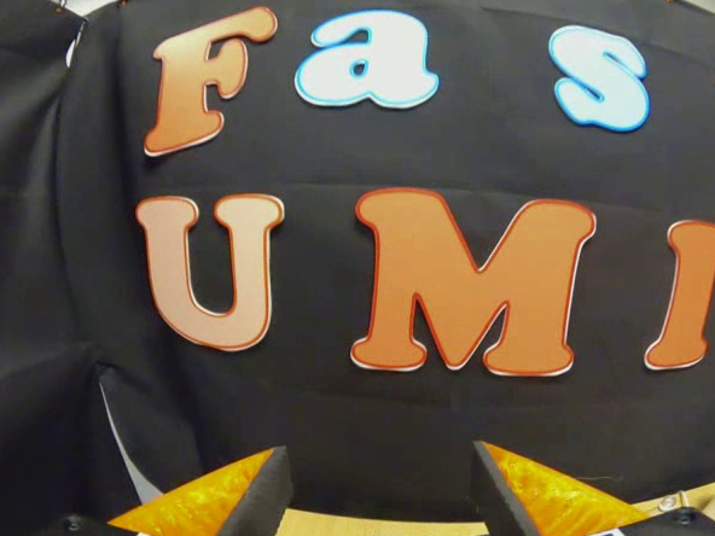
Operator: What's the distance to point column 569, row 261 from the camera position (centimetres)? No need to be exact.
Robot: That's 51cm.
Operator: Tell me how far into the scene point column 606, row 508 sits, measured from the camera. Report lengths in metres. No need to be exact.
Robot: About 0.07m.
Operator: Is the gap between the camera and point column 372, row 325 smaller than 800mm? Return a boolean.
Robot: True
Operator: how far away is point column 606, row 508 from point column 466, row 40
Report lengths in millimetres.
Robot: 664mm
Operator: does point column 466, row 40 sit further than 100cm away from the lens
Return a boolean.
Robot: False
